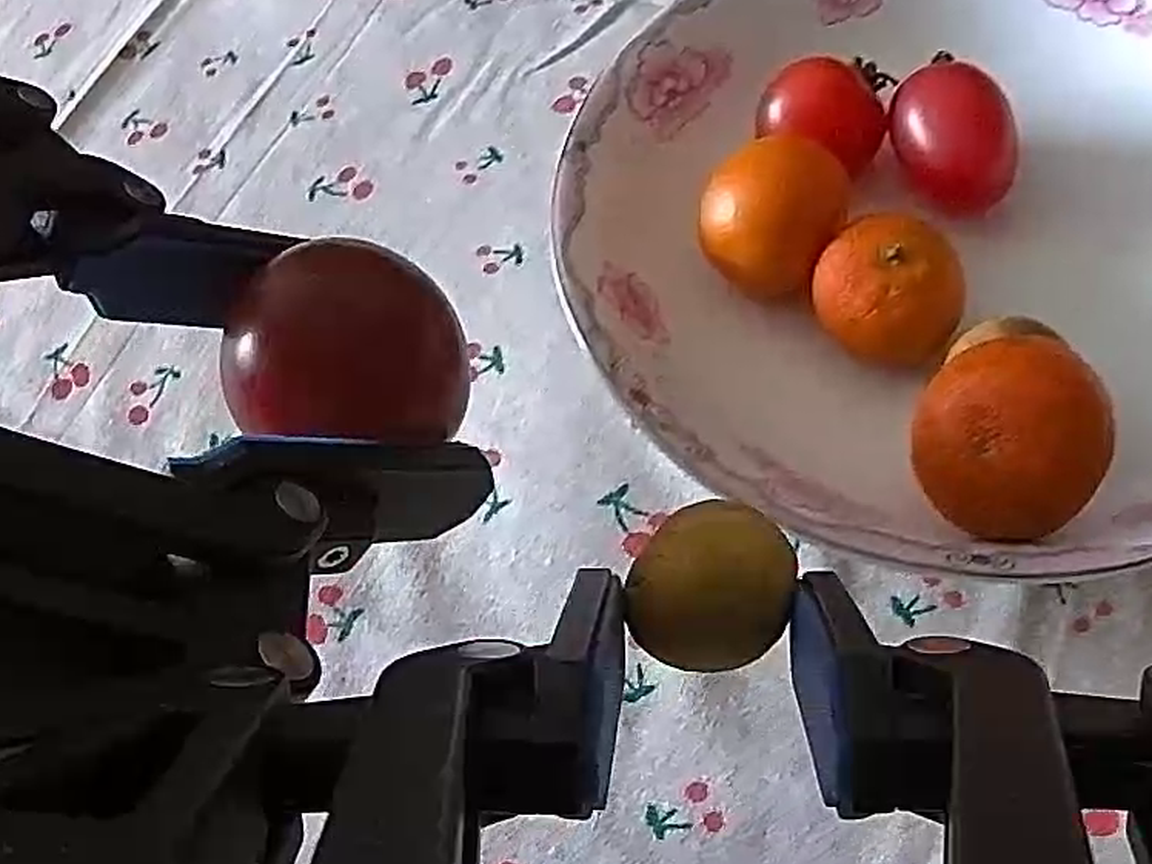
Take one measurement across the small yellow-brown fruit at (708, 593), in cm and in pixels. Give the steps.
True size: about 2.2 cm
Edge pixels: (672, 667), (751, 509)
Apparent size = sqrt((751 - 672)^2 + (667 - 509)^2) = 177 px
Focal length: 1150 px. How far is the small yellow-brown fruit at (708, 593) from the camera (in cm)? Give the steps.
Distance from the camera = focal length * true size / apparent size = 1150 * 2.2 / 177 = 14.3 cm
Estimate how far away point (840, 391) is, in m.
0.230
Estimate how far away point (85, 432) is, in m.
0.252
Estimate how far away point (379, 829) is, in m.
0.067
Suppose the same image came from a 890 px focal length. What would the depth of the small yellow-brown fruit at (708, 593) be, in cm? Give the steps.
Distance from the camera = focal length * true size / apparent size = 890 * 2.2 / 177 = 11.1 cm
